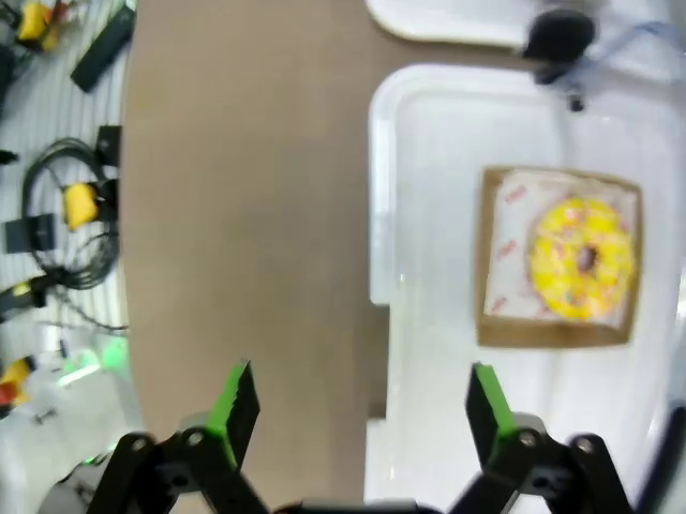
1. How far is the yellow donut @ (584, 258) from me, looking through this camera?
256 mm.
2. How far is the surface at (293, 431) from me, looking through this camera?
337 mm.
3. How far is the surface at (355, 135) from me, looking through this camera?
299 mm.
